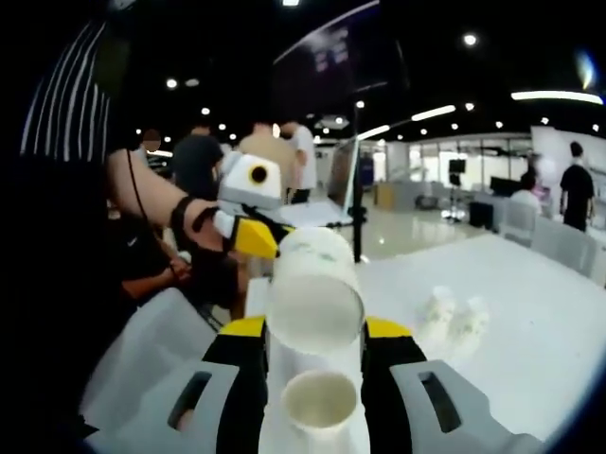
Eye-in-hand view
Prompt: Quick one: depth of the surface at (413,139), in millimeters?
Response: 4803

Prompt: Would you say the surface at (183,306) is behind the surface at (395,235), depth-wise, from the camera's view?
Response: no

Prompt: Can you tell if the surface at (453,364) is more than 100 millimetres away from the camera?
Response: yes

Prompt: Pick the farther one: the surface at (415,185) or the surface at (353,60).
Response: surface at (415,185)

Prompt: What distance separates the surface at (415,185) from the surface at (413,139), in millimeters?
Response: 1411

